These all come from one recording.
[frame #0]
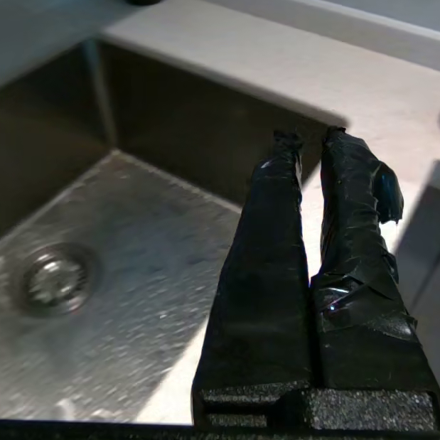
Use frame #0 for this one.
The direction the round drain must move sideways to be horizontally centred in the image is right.
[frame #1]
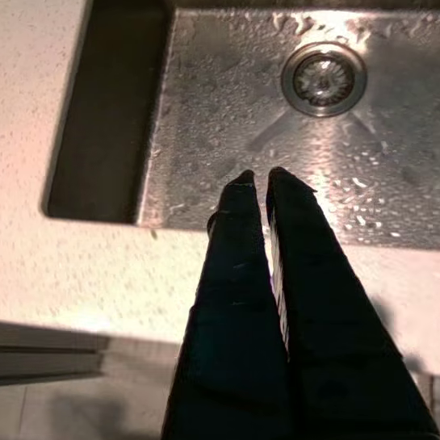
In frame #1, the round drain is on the right.
